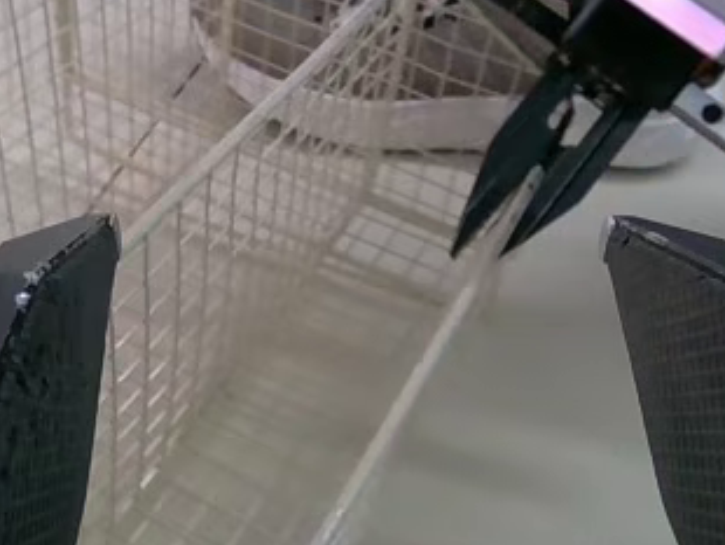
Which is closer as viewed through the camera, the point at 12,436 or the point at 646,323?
the point at 12,436

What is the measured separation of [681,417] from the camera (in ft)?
0.30

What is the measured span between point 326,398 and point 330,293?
0.05m

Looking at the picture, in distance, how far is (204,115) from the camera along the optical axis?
460 mm

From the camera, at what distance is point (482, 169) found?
30.6 cm

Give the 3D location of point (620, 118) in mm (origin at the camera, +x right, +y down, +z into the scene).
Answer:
(78, -48, 286)

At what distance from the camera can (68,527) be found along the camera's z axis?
0.268 feet

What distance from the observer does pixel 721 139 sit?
11.83 inches

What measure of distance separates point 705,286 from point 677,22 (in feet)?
0.63

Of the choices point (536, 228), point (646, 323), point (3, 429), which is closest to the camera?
point (3, 429)

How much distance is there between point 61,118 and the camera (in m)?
0.44

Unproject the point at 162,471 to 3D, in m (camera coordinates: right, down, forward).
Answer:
(-0.068, 0.067, 0.316)

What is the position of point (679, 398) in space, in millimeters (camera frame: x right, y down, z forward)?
(29, 11, 90)

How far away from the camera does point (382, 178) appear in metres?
0.44

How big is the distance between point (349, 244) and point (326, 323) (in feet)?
0.16

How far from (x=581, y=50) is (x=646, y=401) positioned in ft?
0.65

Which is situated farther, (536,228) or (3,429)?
(536,228)

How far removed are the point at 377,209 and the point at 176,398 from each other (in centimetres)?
13.9

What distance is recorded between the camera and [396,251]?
40.6 cm

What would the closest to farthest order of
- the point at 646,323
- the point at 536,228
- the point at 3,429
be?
the point at 3,429 → the point at 646,323 → the point at 536,228

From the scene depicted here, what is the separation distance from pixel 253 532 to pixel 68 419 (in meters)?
0.23

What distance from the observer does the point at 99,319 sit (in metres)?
0.09
